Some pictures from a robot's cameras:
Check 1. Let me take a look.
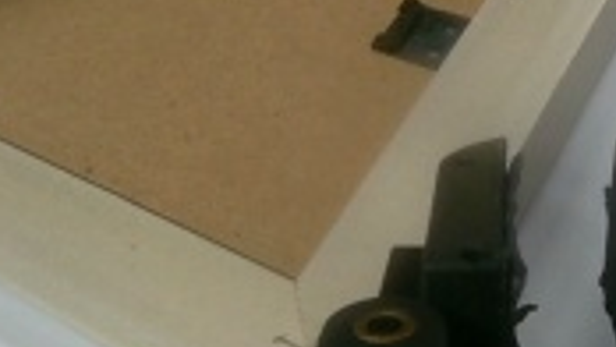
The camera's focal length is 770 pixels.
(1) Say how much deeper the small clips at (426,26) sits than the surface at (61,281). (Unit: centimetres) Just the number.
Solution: 2.8
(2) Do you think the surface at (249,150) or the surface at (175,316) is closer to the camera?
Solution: surface at (175,316)
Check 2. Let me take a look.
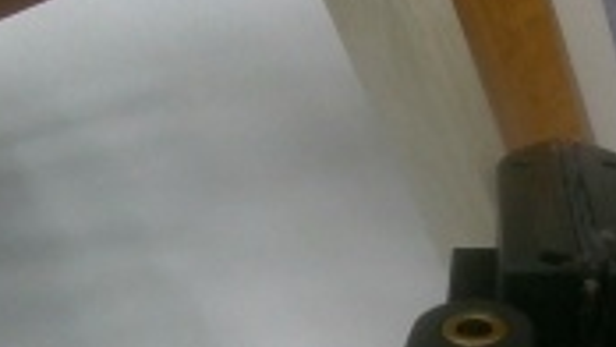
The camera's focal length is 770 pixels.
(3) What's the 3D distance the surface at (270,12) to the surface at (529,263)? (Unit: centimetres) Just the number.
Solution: 27.0
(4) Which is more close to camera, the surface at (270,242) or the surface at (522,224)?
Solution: surface at (522,224)
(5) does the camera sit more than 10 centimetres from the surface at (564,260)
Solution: nope
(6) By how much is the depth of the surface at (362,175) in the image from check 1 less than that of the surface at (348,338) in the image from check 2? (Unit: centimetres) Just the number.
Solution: 9.3
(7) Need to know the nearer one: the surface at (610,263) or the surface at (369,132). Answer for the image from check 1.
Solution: surface at (610,263)
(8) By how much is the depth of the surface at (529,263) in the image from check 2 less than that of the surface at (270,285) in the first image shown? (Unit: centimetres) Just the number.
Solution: 3.5
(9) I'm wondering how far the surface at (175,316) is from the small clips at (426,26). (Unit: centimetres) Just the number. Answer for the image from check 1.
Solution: 7.7
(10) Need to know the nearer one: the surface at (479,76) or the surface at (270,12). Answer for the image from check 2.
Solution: surface at (479,76)
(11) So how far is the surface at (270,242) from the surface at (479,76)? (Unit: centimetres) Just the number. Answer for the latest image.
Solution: 15.9
